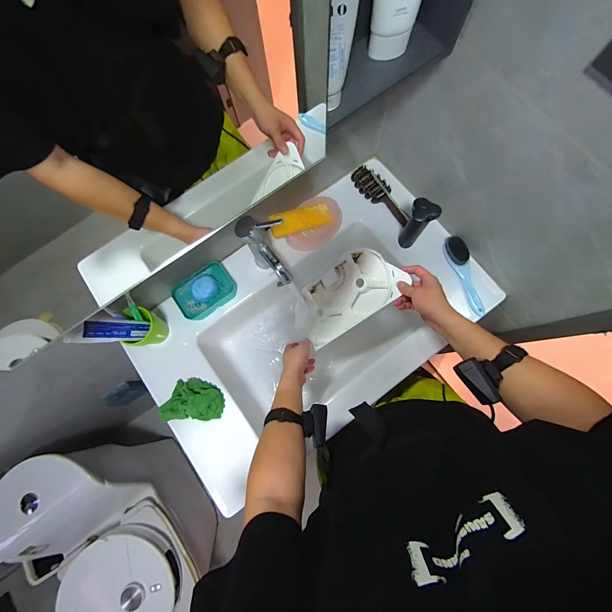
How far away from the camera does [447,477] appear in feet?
1.290

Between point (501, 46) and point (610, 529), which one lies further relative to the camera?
point (501, 46)

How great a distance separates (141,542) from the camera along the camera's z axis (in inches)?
34.07

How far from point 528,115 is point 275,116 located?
17.09 inches

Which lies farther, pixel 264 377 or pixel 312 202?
pixel 264 377

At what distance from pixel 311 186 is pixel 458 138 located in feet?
1.053

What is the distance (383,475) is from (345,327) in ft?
1.021

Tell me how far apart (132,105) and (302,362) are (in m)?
0.605

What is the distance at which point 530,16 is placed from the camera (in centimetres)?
35.7

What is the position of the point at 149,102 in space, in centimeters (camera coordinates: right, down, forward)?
(-31.5, -40.9, 59.6)

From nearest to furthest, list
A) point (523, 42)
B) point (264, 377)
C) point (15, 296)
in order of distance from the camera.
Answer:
point (523, 42) → point (264, 377) → point (15, 296)

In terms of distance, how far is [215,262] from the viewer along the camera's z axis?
691 millimetres

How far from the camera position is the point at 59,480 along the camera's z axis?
2.848ft

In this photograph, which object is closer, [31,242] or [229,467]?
[229,467]

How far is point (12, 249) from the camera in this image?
141.2 centimetres

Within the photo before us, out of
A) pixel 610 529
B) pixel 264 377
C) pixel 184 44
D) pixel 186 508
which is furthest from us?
pixel 186 508

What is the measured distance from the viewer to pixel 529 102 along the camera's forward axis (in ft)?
1.369

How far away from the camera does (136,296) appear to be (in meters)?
0.655

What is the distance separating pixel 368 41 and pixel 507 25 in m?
0.174

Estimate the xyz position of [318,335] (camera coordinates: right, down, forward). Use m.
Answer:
(0.030, 0.071, 0.708)

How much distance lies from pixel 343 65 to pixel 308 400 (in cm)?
64.4

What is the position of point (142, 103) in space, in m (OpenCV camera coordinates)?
(-0.324, -0.400, 0.588)

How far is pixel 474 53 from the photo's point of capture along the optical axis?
0.433 meters
